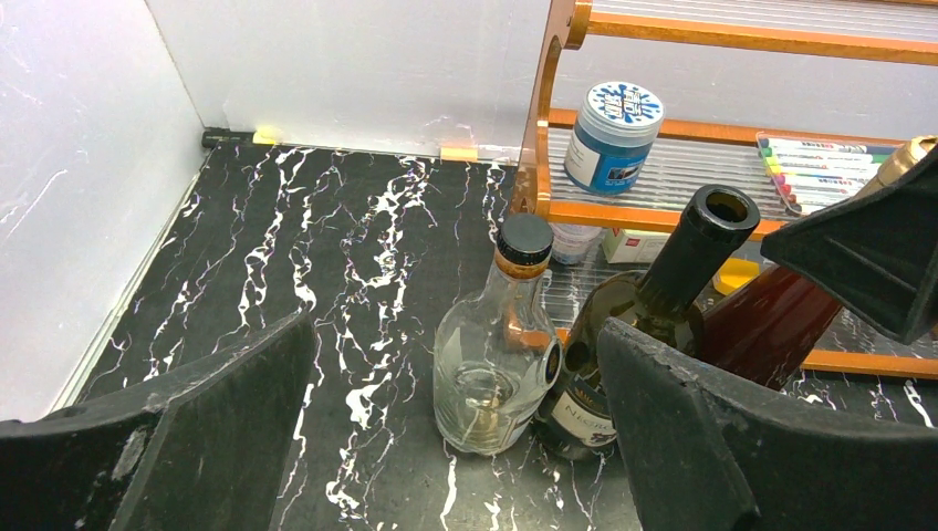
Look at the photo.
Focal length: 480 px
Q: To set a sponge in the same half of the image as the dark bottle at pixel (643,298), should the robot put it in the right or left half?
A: Right.
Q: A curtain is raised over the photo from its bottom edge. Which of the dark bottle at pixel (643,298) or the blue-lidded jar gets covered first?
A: The dark bottle.
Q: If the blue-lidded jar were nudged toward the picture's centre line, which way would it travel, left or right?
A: Left.
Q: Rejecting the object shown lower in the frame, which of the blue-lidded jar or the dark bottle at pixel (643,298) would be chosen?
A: The blue-lidded jar.
